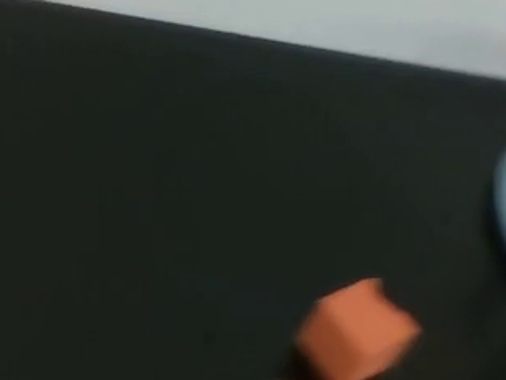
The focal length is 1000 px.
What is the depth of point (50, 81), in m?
0.625
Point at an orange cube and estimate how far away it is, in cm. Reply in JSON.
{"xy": [357, 333], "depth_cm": 51.4}
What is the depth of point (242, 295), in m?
0.553
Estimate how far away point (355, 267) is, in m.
0.595
